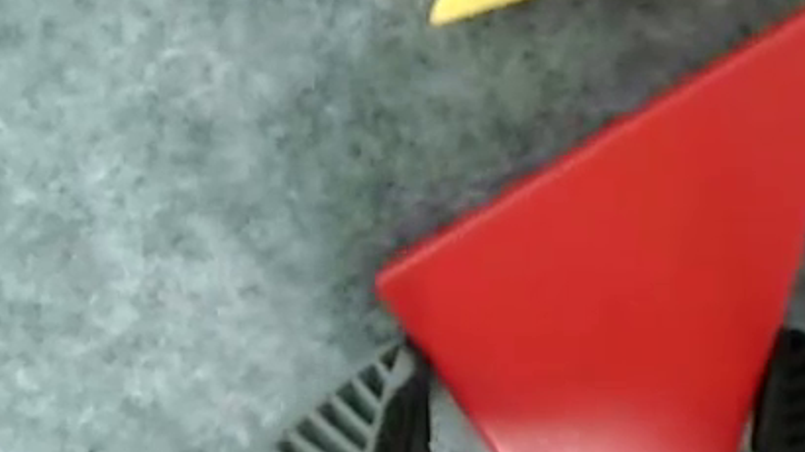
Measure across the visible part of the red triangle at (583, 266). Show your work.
Physical span ≈ 4.5 cm
Edges: (456, 225), (777, 330)
Span in the image = sqrt((777 - 456)^2 + (330 - 225)^2) = 338 px
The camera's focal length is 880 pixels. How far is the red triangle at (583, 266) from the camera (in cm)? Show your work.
Depth = focal length * physical span / span in the image = 880 * 4.5 / 338 = 11.7 cm
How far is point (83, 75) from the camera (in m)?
0.124
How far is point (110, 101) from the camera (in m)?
0.125
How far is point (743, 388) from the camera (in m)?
0.120
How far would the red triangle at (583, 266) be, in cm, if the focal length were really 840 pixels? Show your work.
Depth = focal length * physical span / span in the image = 840 * 4.5 / 338 = 11.2 cm
